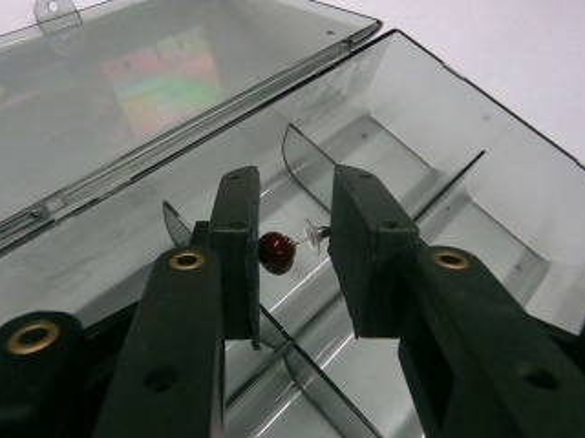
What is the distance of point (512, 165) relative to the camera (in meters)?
0.167

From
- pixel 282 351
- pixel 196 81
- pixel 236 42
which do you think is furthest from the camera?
pixel 236 42

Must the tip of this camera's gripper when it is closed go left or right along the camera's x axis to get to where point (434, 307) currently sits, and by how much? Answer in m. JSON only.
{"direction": "right", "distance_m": 0.026}

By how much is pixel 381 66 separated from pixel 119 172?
12.8cm

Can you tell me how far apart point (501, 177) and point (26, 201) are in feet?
0.628

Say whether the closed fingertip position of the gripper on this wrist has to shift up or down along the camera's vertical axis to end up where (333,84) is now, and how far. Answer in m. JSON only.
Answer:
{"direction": "up", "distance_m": 0.051}

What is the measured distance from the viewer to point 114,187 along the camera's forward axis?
0.346 feet

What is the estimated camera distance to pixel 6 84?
0.549 feet

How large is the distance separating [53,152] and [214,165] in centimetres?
7.2

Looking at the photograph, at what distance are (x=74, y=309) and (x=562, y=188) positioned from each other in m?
0.183

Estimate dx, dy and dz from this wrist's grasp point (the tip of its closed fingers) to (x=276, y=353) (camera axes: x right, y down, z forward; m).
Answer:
(-0.003, 0.047, 0.018)

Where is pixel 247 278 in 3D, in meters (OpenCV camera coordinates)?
(-0.009, 0.012, 0.082)

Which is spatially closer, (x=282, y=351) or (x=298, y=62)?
(x=282, y=351)

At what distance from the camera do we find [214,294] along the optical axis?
0.067m

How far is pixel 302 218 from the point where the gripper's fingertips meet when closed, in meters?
0.057

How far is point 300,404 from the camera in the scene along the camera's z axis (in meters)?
0.129

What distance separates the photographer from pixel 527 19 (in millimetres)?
295

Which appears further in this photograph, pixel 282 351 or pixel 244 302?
pixel 282 351

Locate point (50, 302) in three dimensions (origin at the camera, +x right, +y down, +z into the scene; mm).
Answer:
(-79, 27, 123)

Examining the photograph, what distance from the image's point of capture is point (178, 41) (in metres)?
0.205

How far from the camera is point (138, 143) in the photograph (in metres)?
0.168

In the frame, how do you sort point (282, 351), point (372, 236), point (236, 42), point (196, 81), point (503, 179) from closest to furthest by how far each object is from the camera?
1. point (372, 236)
2. point (282, 351)
3. point (503, 179)
4. point (196, 81)
5. point (236, 42)

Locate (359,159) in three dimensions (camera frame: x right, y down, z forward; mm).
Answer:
(31, -28, 190)

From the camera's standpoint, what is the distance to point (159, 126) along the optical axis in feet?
0.573

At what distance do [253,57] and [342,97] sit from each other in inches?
2.43

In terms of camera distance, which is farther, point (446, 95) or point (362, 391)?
point (446, 95)

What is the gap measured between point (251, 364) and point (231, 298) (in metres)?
0.051
